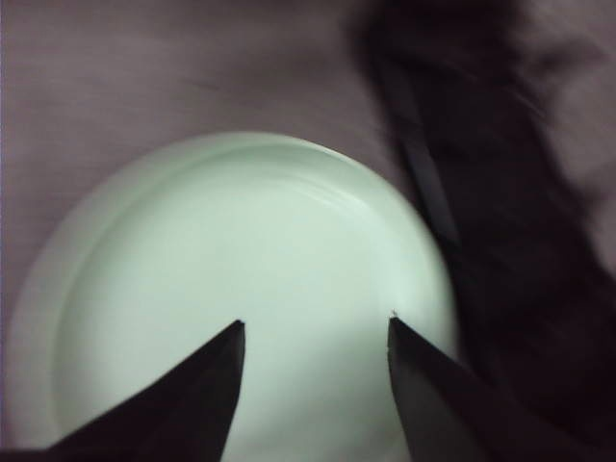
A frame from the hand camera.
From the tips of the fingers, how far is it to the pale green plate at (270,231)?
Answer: 0.143 metres
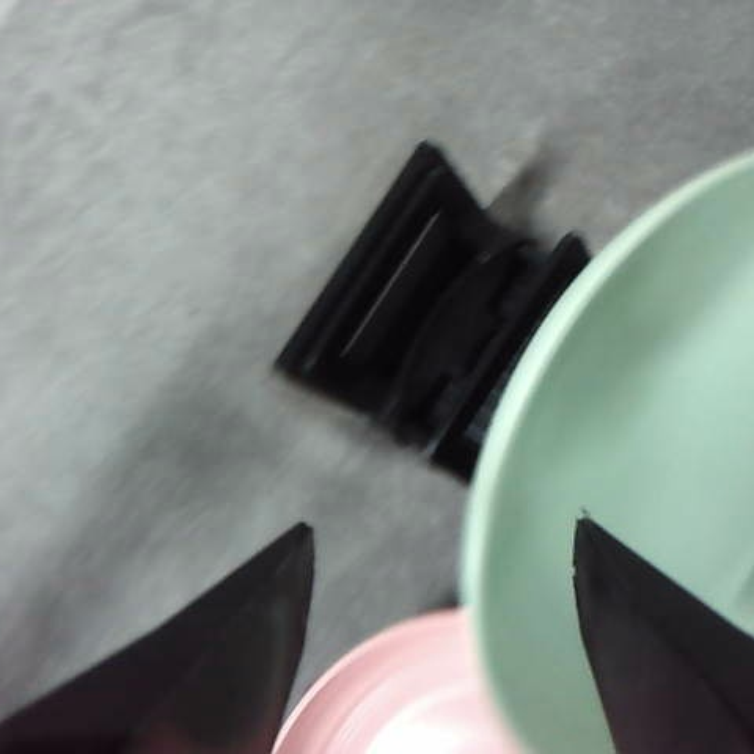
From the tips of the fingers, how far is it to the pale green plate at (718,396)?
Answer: 0.147 metres
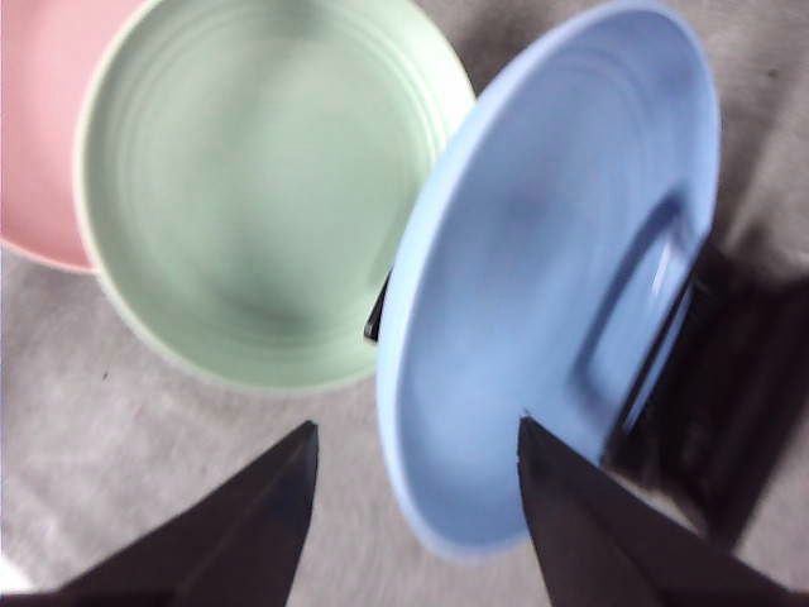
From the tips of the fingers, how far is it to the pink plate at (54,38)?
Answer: 0.341 metres
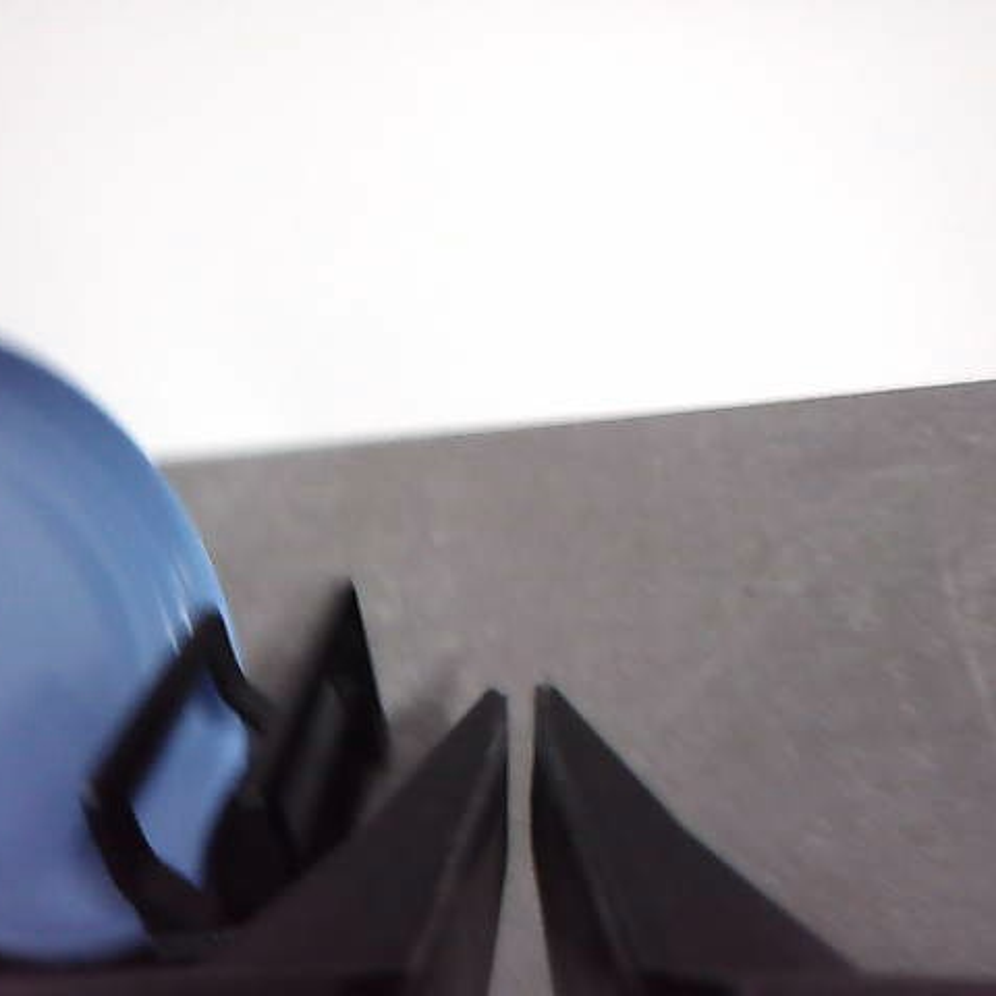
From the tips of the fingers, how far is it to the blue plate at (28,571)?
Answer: 0.269 metres
